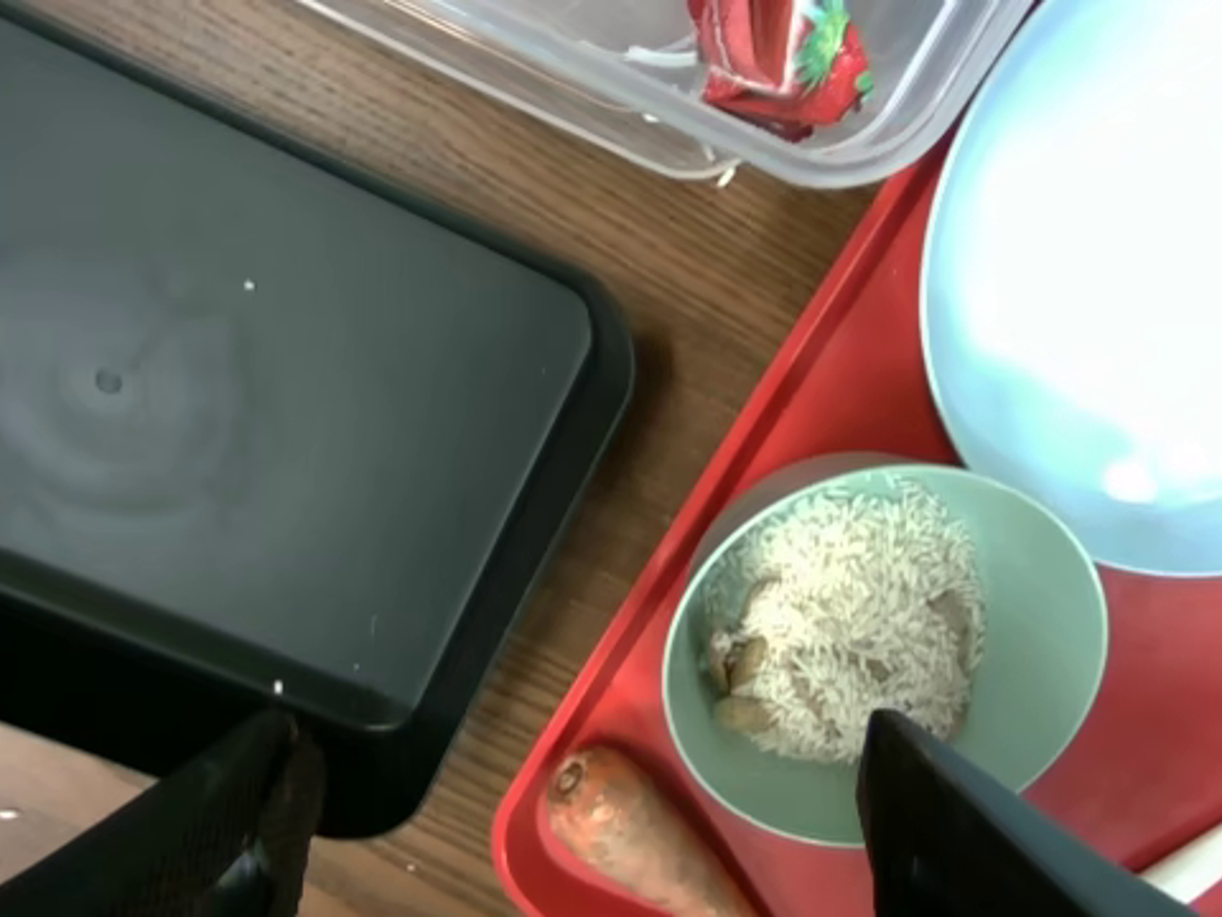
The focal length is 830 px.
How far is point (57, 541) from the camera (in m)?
0.258
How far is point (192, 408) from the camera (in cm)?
24.5
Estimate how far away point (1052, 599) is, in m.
0.230
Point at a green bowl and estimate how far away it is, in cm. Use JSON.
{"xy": [889, 635], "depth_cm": 24.9}
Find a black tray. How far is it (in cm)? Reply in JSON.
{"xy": [108, 383], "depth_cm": 24.2}
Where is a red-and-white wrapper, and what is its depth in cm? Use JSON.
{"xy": [775, 47], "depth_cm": 15.3}
